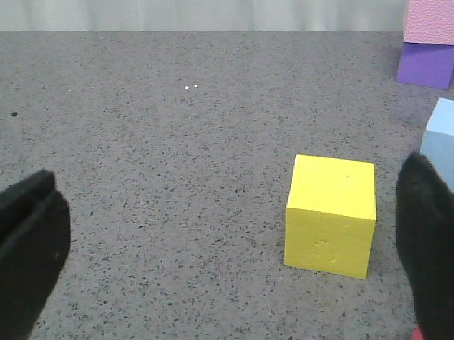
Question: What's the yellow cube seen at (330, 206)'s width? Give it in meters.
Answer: Around 0.058 m, I'd say.

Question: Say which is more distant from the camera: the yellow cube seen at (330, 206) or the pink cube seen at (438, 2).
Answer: The pink cube lies farther out.

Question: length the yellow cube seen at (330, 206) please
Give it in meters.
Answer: Approximately 0.083 m.

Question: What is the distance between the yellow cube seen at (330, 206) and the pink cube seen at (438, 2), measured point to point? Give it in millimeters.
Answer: I'd say 306 mm.

